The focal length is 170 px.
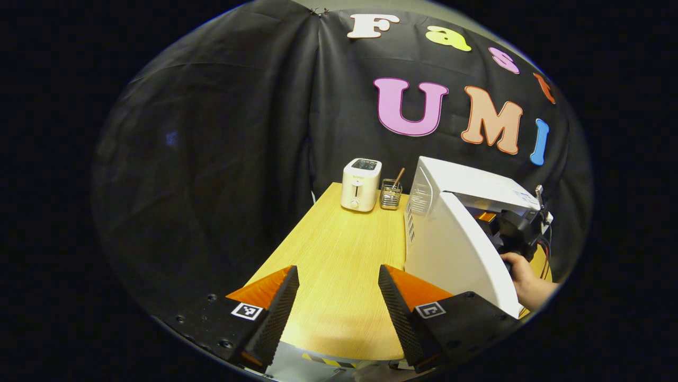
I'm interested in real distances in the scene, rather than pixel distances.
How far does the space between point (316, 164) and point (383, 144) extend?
33.6 cm

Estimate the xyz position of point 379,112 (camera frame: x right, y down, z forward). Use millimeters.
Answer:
(177, -407, 640)

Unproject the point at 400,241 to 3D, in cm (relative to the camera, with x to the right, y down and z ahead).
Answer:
(18.2, 15.4, 45.6)

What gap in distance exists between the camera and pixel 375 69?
538 mm

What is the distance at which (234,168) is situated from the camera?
443 millimetres

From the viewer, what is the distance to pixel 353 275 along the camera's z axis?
34.4 cm

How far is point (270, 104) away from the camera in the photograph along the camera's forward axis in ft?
1.641

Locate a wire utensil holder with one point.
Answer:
(391, 193)

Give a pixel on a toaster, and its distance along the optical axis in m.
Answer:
(360, 185), 0.529 m

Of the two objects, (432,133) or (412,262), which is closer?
(412,262)

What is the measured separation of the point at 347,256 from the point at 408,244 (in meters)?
0.160

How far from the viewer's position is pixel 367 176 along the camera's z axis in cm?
51.7

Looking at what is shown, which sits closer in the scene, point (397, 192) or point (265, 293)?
point (265, 293)

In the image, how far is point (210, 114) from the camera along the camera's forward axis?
1.027 feet

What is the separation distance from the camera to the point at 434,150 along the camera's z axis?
619mm

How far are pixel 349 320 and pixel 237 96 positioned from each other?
71.0cm

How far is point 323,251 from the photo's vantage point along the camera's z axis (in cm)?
40.9

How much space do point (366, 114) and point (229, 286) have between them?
0.990 metres

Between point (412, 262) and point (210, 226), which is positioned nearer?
point (412, 262)
